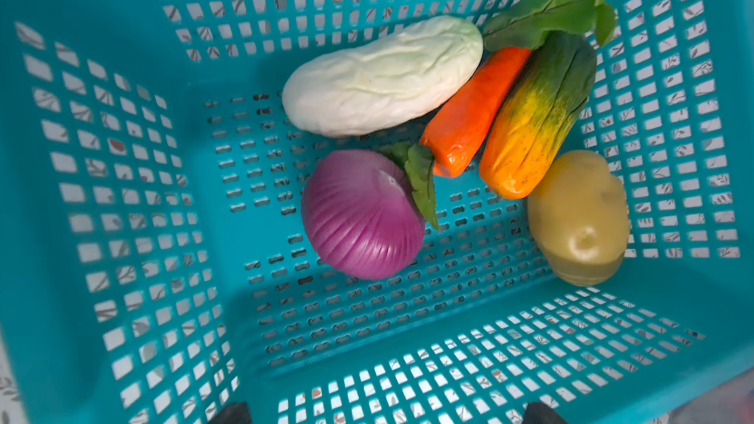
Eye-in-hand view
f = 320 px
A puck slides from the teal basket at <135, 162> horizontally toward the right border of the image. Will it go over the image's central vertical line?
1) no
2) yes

2

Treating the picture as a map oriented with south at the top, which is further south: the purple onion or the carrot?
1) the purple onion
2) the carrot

2

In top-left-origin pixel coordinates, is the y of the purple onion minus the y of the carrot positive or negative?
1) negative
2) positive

2

